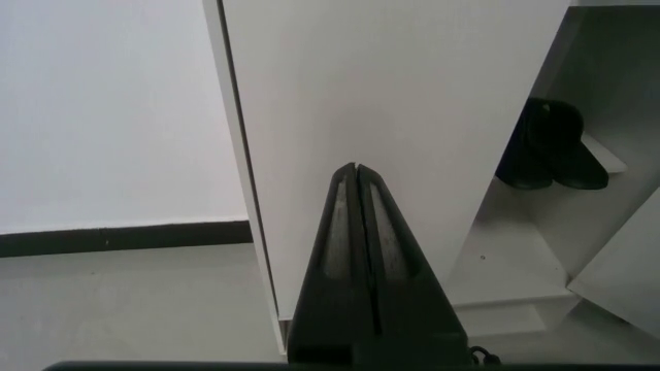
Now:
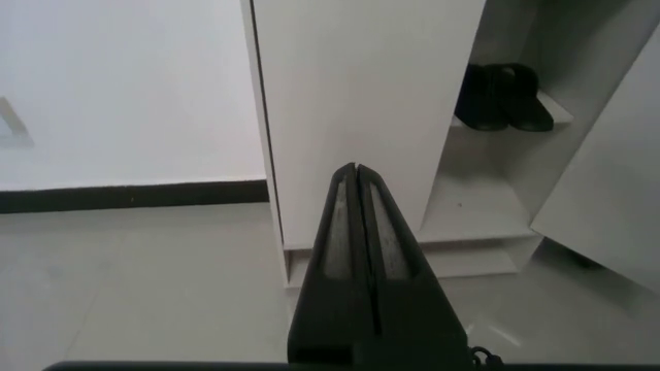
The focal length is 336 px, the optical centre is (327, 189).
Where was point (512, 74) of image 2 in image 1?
[547, 110]
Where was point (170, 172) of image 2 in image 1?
[150, 213]
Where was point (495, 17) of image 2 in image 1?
hidden
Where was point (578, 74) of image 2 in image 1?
[636, 116]
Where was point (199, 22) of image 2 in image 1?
[176, 49]
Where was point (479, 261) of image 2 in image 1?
[503, 318]
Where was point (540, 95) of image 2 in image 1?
[585, 139]
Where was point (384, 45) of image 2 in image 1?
[409, 102]
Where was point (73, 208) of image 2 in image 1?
[40, 252]
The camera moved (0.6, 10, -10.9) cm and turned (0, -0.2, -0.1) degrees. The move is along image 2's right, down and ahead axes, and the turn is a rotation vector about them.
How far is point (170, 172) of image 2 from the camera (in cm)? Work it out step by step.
Same point in image 1: (150, 213)
Lens distortion: small
With the camera's turn undone = (150, 213) rotated by (0, 0.2, 0.1) degrees = (151, 213)
Parallax in y = 213 - 172 = 41 px
Pixels from centre = 213 - 189 = 24 px
Depth = (focal length · move down - pixels from centre · move ahead) / parallax = (336 · 10 - 24 · (-10.9)) / 41 = (3360 - (-261.6)) / 41 = 3621.6 / 41 = 88.3 cm
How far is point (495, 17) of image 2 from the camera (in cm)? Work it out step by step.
Same point in image 1: hidden, so can't triangulate
Depth ≈ 70.1 cm
